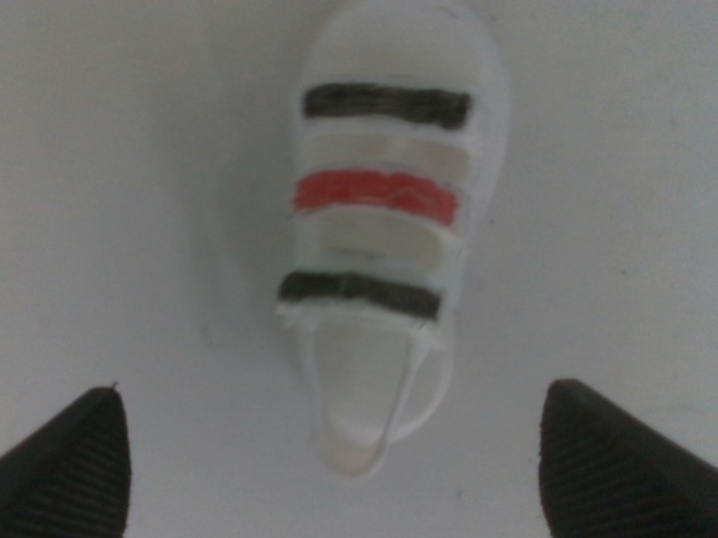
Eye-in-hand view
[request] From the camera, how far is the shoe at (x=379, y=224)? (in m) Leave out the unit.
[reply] 0.159
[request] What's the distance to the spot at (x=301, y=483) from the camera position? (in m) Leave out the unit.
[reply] 0.241
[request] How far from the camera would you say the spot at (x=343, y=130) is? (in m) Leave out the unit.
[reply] 0.163
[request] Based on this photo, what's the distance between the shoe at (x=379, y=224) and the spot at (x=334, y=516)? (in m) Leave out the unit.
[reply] 0.130
